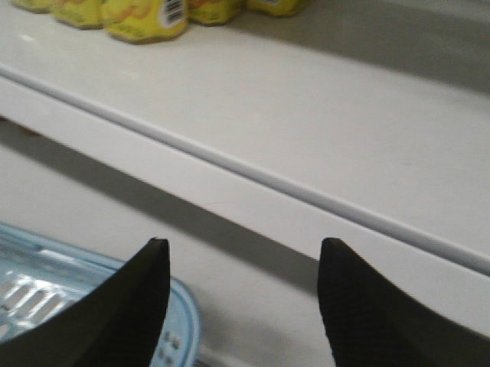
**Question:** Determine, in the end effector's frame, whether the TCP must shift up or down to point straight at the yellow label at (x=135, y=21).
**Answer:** Up

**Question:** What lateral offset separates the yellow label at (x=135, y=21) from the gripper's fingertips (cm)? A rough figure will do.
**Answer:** Left by 8 cm

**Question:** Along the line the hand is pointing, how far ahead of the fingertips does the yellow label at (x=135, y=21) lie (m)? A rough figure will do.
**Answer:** About 0.22 m

